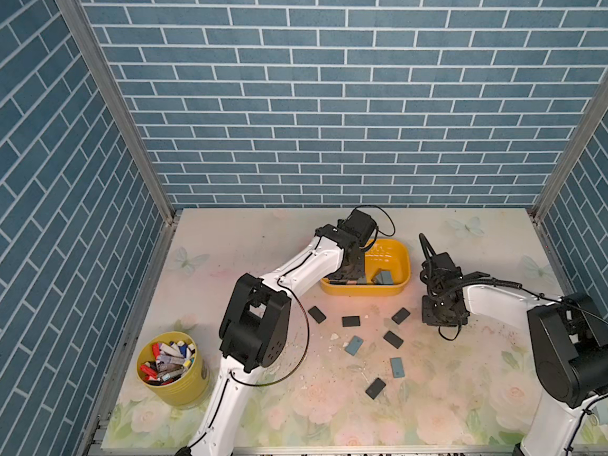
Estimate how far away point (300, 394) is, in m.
0.876
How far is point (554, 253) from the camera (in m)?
1.200
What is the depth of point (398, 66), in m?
0.909
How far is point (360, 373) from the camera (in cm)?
90.8
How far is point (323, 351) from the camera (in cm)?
94.3
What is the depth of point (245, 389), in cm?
62.7
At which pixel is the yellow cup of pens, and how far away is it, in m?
(169, 365), 0.807 m
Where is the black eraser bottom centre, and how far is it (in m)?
(372, 391), 0.874 m
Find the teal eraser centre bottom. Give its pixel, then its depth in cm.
(398, 371), 90.1 cm
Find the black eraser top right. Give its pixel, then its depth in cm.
(403, 314), 100.0 cm
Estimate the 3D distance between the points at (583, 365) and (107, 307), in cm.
98.9
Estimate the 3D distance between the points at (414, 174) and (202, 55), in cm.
64.0
